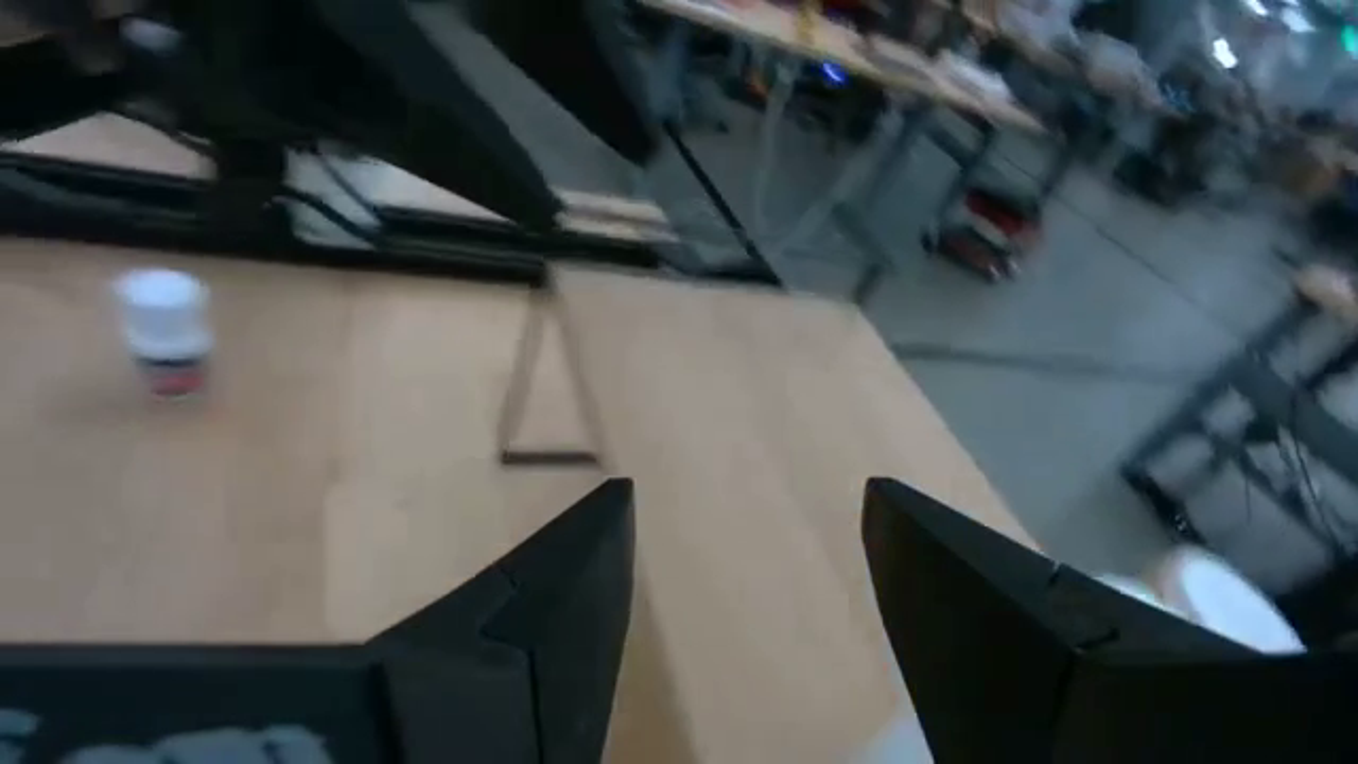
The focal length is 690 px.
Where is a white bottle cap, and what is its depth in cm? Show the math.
Pixel: (162, 296)
Endpoints: (159, 270), (167, 359)
Span in pixels = √((167 - 159)² + (359 - 270)²) = 89 px
Real span ≈ 4.7 cm
Distance from the camera = focal length × real span / span in pixels = 690 × 4.7 / 89 = 36.4 cm
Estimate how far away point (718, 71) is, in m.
3.496
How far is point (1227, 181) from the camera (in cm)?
425.3
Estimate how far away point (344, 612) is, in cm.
33.0
